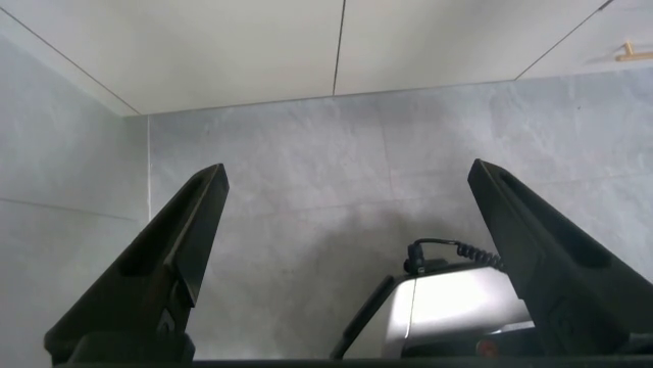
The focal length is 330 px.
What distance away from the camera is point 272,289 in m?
0.731

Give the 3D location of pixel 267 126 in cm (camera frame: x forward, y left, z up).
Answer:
(76.7, 12.9, 14.6)

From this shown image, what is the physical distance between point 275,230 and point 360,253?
0.647ft

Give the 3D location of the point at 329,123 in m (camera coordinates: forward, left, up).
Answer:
(0.777, -0.013, 0.155)

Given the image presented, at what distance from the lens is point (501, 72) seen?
66.5 cm

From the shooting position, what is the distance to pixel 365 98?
0.790 m

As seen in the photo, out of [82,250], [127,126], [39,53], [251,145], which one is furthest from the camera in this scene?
[251,145]

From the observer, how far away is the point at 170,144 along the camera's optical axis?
74.3cm

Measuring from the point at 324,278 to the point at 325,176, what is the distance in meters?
0.230

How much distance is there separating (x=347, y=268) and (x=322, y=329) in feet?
0.471

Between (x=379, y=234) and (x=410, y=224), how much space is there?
0.252 ft

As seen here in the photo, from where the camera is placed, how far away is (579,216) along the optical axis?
2.692 ft

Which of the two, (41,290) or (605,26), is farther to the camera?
(605,26)

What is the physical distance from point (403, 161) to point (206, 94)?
0.447m

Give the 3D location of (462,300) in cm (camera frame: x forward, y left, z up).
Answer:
(52.1, -22.1, -17.6)

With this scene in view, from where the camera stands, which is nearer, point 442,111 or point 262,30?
point 262,30

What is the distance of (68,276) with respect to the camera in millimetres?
486

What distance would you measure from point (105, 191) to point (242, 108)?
0.334 m

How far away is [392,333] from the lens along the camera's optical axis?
21.15 inches

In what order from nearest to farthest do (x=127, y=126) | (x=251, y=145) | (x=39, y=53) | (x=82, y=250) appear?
(x=39, y=53), (x=82, y=250), (x=127, y=126), (x=251, y=145)

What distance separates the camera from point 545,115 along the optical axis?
829 millimetres

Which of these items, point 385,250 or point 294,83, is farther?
point 385,250

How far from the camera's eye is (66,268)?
48.2 centimetres
